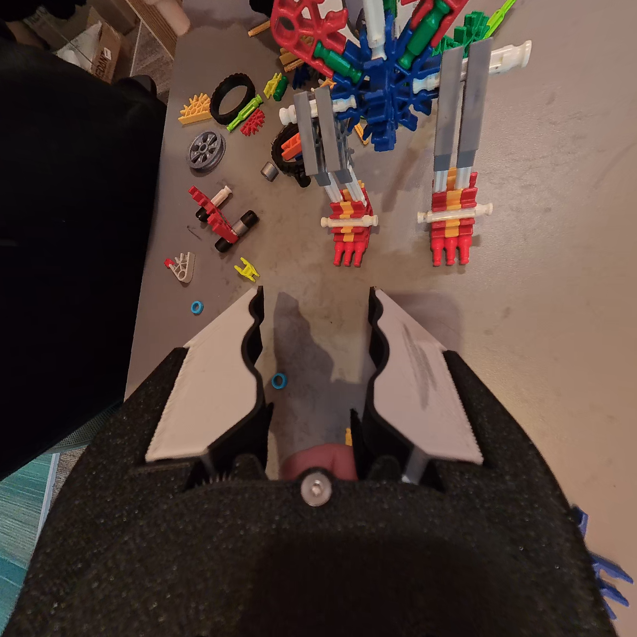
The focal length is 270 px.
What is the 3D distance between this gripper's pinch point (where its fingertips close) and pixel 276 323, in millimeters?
41

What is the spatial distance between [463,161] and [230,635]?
14.4 centimetres

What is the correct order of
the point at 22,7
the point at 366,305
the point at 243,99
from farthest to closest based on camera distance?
the point at 22,7, the point at 243,99, the point at 366,305

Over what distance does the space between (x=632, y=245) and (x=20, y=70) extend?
0.372m

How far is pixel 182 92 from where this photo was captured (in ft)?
0.880

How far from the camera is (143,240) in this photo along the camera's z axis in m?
0.240

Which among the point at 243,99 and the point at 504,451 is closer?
the point at 504,451

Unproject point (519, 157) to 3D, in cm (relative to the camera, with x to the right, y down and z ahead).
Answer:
(10.5, -8.4, 14.0)

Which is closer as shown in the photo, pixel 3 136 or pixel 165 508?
pixel 165 508

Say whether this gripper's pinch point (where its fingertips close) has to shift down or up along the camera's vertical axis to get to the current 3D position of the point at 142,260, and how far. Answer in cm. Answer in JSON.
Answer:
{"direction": "up", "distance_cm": 3.7}

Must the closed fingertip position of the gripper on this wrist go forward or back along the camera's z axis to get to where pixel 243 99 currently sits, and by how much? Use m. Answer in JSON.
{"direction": "forward", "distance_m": 0.075}

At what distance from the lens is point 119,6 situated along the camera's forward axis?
1884 mm

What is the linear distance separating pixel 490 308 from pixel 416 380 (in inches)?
3.07

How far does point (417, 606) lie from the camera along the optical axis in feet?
0.126

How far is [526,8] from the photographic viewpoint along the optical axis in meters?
0.153

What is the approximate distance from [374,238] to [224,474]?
0.463 ft

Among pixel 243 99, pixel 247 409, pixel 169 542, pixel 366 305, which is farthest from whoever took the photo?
pixel 243 99

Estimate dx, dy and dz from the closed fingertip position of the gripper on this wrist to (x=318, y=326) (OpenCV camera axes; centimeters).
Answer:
(0.0, 2.0, 1.1)

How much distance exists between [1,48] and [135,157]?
0.088 metres

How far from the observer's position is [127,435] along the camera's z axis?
0.064 m

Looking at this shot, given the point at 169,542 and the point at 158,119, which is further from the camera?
the point at 158,119

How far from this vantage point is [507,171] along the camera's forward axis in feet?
0.460

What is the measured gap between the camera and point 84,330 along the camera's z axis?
0.202 meters

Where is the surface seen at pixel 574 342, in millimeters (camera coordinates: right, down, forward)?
(111, 10, 116)

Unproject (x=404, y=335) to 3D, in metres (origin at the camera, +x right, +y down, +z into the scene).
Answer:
(0.032, 0.006, 0.099)

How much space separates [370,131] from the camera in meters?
0.112
